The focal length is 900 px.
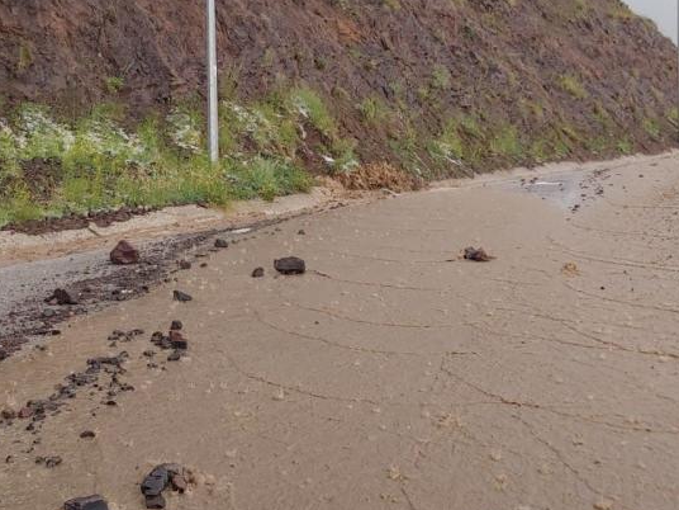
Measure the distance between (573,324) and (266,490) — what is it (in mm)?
3084

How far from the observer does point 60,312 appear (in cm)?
665

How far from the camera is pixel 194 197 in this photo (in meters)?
14.0

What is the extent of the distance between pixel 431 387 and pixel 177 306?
2.67 m

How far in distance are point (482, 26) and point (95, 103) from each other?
57.5 ft

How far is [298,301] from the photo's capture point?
6.84 m

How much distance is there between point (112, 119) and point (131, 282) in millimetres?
8471

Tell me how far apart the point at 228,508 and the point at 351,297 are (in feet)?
11.9

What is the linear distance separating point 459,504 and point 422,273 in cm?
462

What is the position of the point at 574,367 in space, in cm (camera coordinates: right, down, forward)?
(133, 63, 499)

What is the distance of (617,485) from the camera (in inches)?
135

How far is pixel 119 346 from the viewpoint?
226 inches

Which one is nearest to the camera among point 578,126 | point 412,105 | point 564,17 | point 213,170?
point 213,170

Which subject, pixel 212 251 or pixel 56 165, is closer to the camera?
pixel 212 251

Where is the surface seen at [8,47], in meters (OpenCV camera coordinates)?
(-5.44, -3.42, 15.18)

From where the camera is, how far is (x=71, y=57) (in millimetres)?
15909

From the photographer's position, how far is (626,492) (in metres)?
3.36

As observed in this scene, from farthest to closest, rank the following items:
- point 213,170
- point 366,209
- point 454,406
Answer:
point 213,170 > point 366,209 > point 454,406

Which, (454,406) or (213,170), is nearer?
(454,406)

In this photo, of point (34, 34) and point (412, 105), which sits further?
point (412, 105)

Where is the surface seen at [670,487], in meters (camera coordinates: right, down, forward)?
(1.27, 0.89, 3.38)

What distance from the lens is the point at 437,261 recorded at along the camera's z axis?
8.44 m

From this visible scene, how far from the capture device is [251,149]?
56.0 ft
